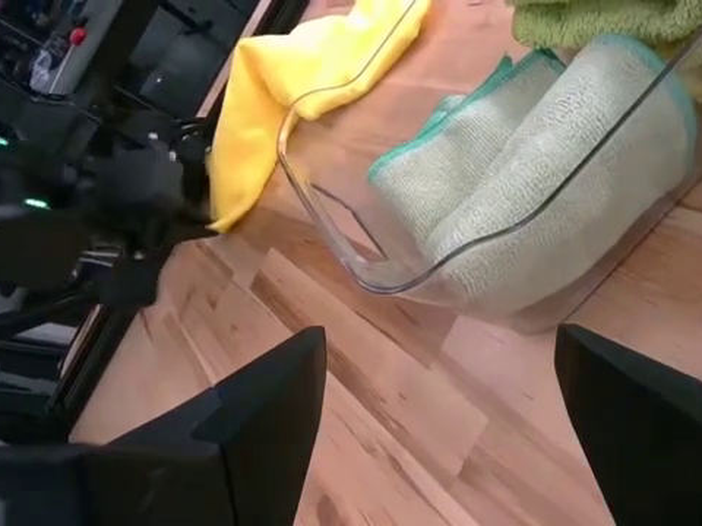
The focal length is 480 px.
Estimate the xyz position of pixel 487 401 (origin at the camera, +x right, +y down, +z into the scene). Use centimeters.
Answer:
(7.1, 7.2, 24.0)

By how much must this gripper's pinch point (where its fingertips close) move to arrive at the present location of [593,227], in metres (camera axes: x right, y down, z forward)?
(0.074, -0.033, 0.071)

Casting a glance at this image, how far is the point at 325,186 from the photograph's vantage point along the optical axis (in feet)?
1.405

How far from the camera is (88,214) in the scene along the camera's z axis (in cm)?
35.0

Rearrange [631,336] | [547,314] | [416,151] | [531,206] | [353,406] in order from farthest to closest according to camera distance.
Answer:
[353,406] > [416,151] > [547,314] > [631,336] > [531,206]

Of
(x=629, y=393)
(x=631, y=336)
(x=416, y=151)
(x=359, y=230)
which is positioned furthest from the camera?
(x=359, y=230)

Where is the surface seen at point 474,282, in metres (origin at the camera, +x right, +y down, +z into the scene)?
(0.045, 0.007, 0.168)

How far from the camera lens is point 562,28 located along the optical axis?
228mm

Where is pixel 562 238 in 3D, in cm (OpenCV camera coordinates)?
(8.1, -0.9, 17.4)

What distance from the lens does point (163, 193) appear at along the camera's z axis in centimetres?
41.3

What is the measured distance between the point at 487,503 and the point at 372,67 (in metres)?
0.355

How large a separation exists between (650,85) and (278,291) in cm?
32.1

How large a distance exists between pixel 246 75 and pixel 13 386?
4.759 ft

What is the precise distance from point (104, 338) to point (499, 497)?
0.572 meters

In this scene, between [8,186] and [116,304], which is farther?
[116,304]

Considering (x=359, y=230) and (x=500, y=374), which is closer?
(x=500, y=374)

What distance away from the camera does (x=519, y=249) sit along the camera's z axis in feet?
0.549

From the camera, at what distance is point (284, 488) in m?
0.080

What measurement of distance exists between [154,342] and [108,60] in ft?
1.805

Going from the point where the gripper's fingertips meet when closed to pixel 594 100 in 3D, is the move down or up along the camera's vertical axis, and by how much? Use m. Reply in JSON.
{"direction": "up", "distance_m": 0.081}

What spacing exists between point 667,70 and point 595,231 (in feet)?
0.211

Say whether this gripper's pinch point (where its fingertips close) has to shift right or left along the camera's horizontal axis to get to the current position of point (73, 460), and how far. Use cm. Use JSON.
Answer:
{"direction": "left", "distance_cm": 4.2}

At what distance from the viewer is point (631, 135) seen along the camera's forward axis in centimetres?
16.6

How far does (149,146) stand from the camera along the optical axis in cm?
41.5

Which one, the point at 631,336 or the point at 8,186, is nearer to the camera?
the point at 631,336

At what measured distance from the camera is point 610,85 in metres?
0.171

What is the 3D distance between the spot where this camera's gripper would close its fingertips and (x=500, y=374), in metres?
0.149
